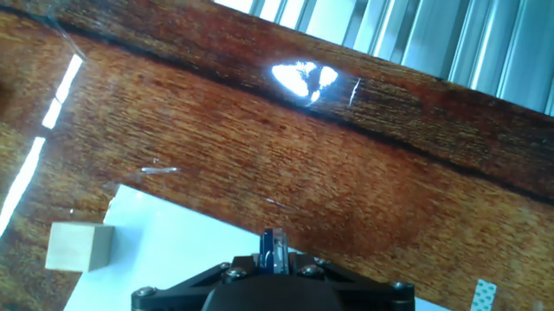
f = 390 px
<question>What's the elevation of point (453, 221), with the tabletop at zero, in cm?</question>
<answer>Its height is 0.0 cm.</answer>
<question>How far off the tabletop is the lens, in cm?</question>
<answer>It's 29.3 cm up.</answer>
